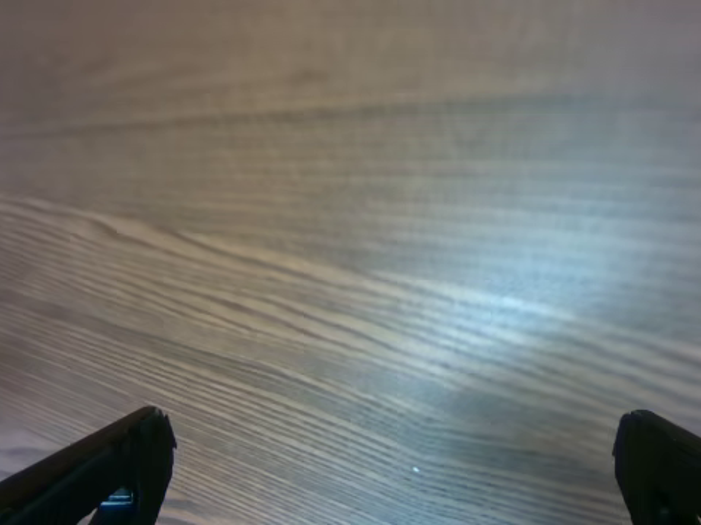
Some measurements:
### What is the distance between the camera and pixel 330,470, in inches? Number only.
10.7

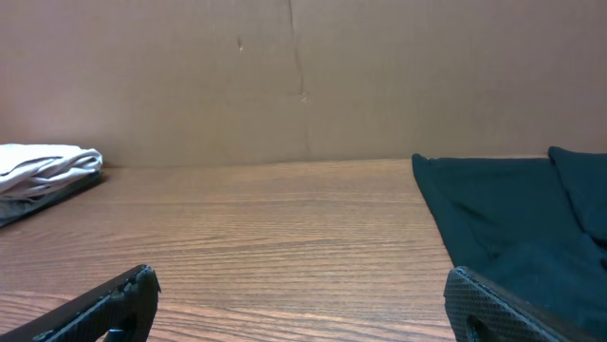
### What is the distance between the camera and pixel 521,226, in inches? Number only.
14.5

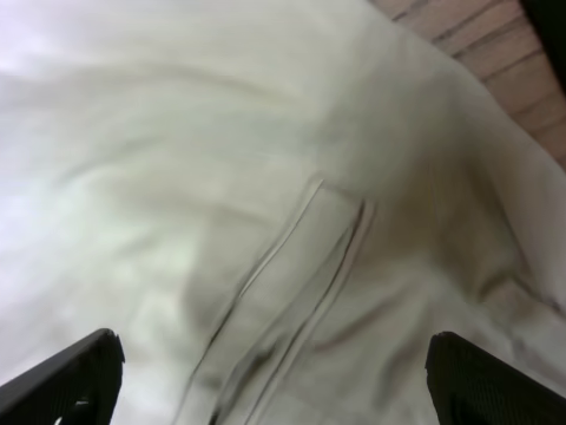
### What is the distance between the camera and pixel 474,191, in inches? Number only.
4.8

